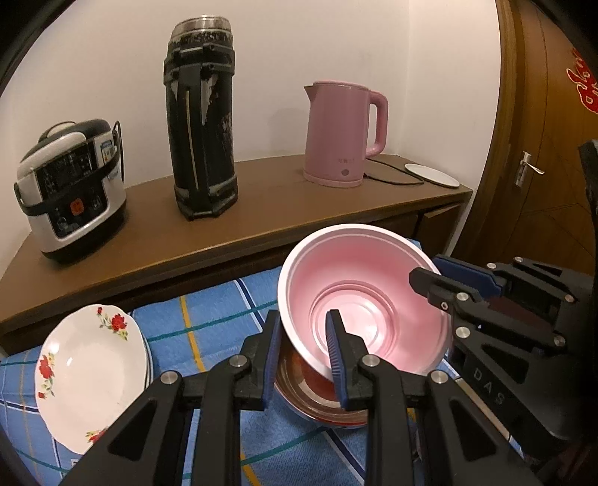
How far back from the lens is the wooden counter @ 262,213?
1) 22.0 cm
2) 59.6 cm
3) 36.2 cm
3)
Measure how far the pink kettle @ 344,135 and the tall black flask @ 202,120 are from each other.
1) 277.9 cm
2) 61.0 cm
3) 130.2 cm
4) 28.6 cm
4)
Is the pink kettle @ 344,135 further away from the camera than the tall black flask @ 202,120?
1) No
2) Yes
2)
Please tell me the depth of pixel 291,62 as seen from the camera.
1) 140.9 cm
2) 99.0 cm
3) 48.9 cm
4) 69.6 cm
3)
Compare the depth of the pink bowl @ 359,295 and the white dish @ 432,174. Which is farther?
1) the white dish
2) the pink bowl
1)
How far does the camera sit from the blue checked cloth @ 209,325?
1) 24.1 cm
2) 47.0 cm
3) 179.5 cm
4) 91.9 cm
1)
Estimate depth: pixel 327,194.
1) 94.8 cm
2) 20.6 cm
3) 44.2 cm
3)
